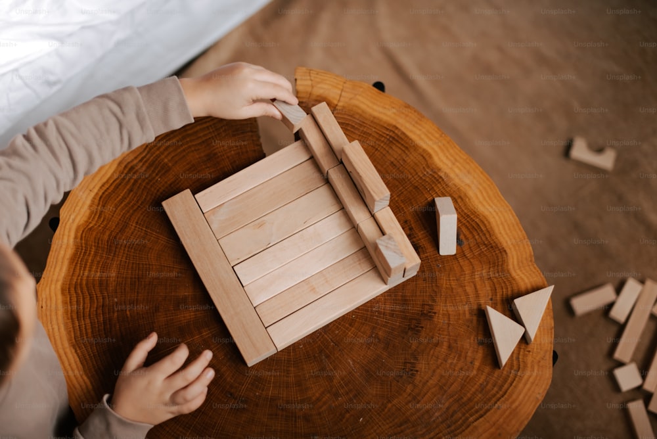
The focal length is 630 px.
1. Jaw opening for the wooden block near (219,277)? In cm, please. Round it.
3 cm
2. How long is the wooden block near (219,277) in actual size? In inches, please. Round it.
7 in or so.
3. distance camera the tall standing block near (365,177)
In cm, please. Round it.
57 cm.
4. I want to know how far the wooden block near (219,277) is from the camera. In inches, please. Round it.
Maybe 23 in.
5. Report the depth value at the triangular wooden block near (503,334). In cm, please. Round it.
I'd estimate 59 cm.
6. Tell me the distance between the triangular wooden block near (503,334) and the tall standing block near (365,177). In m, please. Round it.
Roughly 0.20 m in a straight line.
